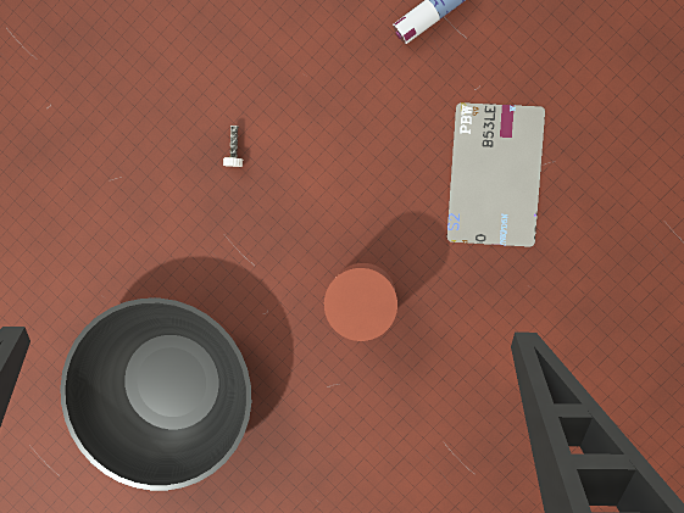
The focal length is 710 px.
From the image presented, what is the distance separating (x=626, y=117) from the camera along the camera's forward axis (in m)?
0.437

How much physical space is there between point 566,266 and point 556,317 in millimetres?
32

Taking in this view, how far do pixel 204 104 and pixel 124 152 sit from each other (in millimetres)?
60

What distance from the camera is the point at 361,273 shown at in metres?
0.400

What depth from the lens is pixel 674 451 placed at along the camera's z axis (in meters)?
0.445

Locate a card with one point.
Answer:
(495, 174)

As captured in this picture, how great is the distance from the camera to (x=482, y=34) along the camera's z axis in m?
0.439

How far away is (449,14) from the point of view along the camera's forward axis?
1.444ft

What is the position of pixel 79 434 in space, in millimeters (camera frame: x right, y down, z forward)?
(-160, 109, 430)

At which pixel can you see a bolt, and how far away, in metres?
(233, 150), 0.444 metres

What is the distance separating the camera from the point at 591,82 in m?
0.437

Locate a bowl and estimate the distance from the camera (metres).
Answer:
(155, 394), 0.458 metres

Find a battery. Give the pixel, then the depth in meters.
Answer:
(433,9), 0.426 meters

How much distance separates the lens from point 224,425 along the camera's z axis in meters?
0.445

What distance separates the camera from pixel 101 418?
0.446m

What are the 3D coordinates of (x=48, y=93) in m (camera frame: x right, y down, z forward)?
(-0.189, -0.105, 0.456)

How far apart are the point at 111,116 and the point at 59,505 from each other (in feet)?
0.852

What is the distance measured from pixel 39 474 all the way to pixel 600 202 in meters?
0.403

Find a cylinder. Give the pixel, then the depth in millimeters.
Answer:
(361, 302), 401 millimeters
